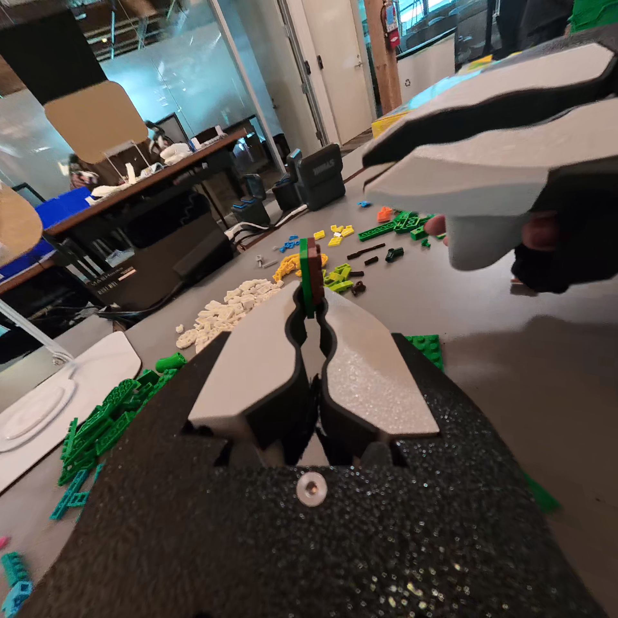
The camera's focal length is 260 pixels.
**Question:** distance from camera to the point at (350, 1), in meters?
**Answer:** 3.78 m

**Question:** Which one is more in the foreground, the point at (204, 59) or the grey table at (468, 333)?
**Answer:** The grey table at (468, 333)

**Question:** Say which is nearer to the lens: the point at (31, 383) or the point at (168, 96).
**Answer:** The point at (31, 383)

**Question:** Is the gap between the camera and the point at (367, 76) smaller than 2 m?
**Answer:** No

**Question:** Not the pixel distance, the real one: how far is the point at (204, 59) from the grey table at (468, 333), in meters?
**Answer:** 4.42 m

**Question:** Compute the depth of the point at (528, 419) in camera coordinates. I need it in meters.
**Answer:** 0.13 m

